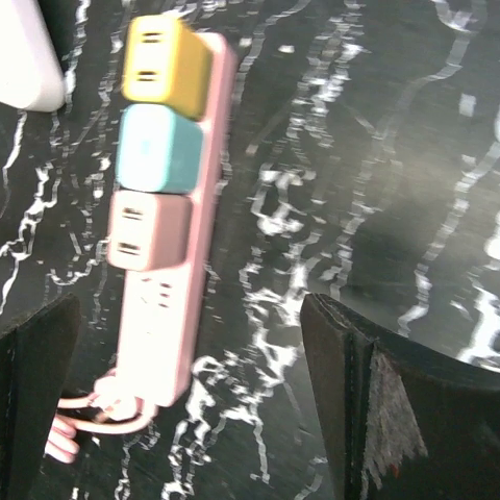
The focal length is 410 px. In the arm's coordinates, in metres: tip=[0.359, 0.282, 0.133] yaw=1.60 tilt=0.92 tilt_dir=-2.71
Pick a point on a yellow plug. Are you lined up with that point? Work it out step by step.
Yellow plug: at (168, 61)
Going straight down, the gripper lands at: (279, 271)
Error right in the picture: about -0.033 m
Error up in the picture: about 0.105 m
Picture right, in the arm's axes = (cos(yaw), sin(yaw)) = (cos(1.60), sin(1.60)) = (-0.029, 1.000)
Picture up, in the arm's axes = (-sin(yaw), cos(yaw)) = (-1.000, -0.029)
Move = error right * picture right + error up * picture up = -0.033 * (-0.029, 1.000) + 0.105 * (-1.000, -0.029) = (-0.104, -0.036) m
Goal = tip + move = (0.359, 0.282) + (-0.104, -0.036) = (0.255, 0.246) m
Distance to move = sqrt((-0.104)^2 + (-0.036)^2) = 0.110 m
Lined up (within 0.02 m)? 0.110 >= 0.02, so no
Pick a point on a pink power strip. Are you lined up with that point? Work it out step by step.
Pink power strip: at (164, 297)
Going straight down, the gripper lands at: (279, 271)
Error right in the picture: about -0.065 m
Error up in the picture: about -0.017 m
Picture right, in the arm's axes = (cos(yaw), sin(yaw)) = (cos(1.60), sin(1.60)) = (-0.029, 1.000)
Picture up, in the arm's axes = (-sin(yaw), cos(yaw)) = (-1.000, -0.029)
Move = error right * picture right + error up * picture up = -0.065 * (-0.029, 1.000) + (-0.017) * (-1.000, -0.029) = (0.019, -0.065) m
Goal = tip + move = (0.359, 0.282) + (0.019, -0.065) = (0.378, 0.217) m
Distance to move = sqrt(0.019^2 + (-0.065)^2) = 0.068 m
Lined up (within 0.02 m)? 0.068 >= 0.02, so no
